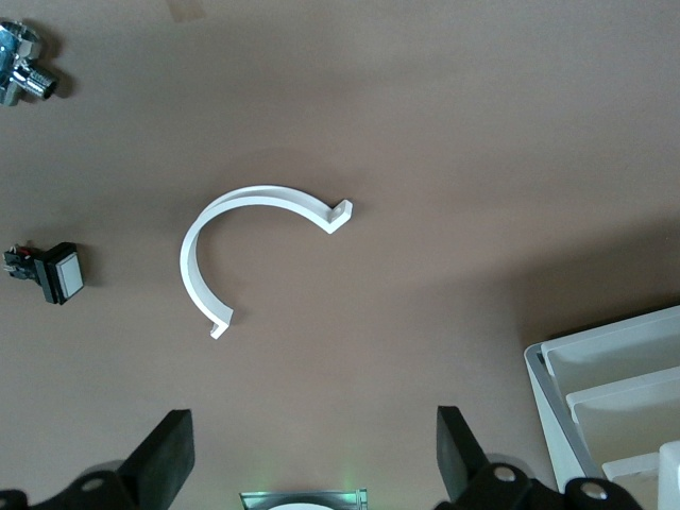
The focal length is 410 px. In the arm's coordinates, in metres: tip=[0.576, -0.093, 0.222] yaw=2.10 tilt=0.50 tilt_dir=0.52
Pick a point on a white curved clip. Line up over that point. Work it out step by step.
White curved clip: pixel (282, 197)
Going straight down, the gripper lands at: (330, 185)
Offset right in the image ≈ -0.041 m
Offset up in the image ≈ -0.004 m
Image right, in the arm's axes = (cos(yaw), sin(yaw)) = (cos(2.10), sin(2.10)) = (-0.505, 0.863)
Image up, in the arm's axes = (-sin(yaw), cos(yaw)) = (-0.863, -0.505)
Move = offset right * image right + offset up * image up = -0.041 * (-0.505, 0.863) + (-0.004) * (-0.863, -0.505) = (0.024, -0.033) m
Target = tip + move = (0.576, -0.093) + (0.024, -0.033) = (0.600, -0.126) m
Distance to move = sqrt(0.024^2 + (-0.033)^2) = 0.041 m
Lined up to begin with (within 0.02 m)? 0.041 >= 0.02, so no
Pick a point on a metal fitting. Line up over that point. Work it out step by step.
Metal fitting: pixel (22, 74)
Going straight down, the gripper lands at: (330, 185)
Offset right in the image ≈ -0.214 m
Offset up in the image ≈ 0.095 m
Image right, in the arm's axes = (cos(yaw), sin(yaw)) = (cos(2.10), sin(2.10)) = (-0.505, 0.863)
Image up, in the arm's axes = (-sin(yaw), cos(yaw)) = (-0.863, -0.505)
Move = offset right * image right + offset up * image up = -0.214 * (-0.505, 0.863) + 0.095 * (-0.863, -0.505) = (0.026, -0.233) m
Target = tip + move = (0.576, -0.093) + (0.026, -0.233) = (0.602, -0.326) m
Distance to move = sqrt(0.026^2 + (-0.233)^2) = 0.234 m
Lined up to begin with (within 0.02 m)? 0.234 >= 0.02, so no
